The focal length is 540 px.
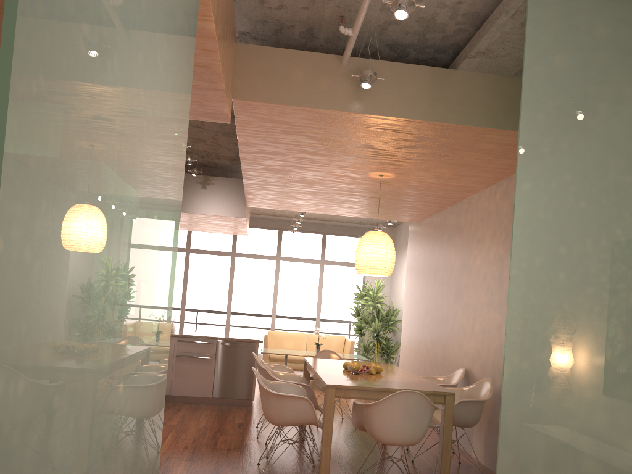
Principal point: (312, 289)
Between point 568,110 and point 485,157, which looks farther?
point 485,157

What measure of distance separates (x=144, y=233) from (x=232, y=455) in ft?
12.9

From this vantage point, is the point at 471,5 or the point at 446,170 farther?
the point at 446,170

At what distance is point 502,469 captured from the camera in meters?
2.83

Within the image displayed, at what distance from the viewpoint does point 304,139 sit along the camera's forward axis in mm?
4566

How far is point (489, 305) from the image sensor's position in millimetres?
5443

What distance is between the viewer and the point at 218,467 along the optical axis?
454 centimetres

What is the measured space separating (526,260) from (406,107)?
1619mm

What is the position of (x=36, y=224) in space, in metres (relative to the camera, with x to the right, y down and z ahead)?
(-0.36, -0.09, 0.71)

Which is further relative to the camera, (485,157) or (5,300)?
(485,157)

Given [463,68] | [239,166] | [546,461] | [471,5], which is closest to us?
[546,461]

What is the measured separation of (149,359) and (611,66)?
2867mm

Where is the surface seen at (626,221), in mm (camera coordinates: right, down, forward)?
(1687, -365, 2925)

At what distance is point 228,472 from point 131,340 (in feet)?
11.2

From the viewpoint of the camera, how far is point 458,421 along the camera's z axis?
4791 millimetres

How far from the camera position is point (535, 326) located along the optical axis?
2.86 metres

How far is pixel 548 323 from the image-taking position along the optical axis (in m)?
2.87

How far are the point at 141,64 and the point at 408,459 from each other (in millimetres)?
4774

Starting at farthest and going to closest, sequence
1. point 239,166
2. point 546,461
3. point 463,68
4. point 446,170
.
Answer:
1. point 239,166
2. point 446,170
3. point 463,68
4. point 546,461

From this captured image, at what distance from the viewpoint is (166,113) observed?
1.51m

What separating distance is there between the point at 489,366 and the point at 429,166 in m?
2.02

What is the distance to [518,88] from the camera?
399 centimetres

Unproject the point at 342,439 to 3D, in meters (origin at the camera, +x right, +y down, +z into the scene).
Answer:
(0.32, 1.61, 5.88)
